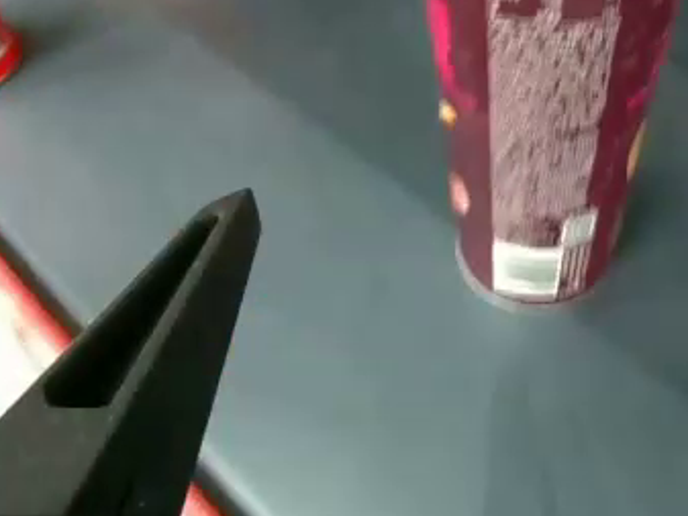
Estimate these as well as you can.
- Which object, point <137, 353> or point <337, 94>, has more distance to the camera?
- point <337, 94>
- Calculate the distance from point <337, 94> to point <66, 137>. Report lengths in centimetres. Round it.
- 13 centimetres
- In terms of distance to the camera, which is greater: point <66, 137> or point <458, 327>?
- point <66, 137>
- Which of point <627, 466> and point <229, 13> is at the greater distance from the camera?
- point <229, 13>
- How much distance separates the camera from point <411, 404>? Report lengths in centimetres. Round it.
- 24 centimetres
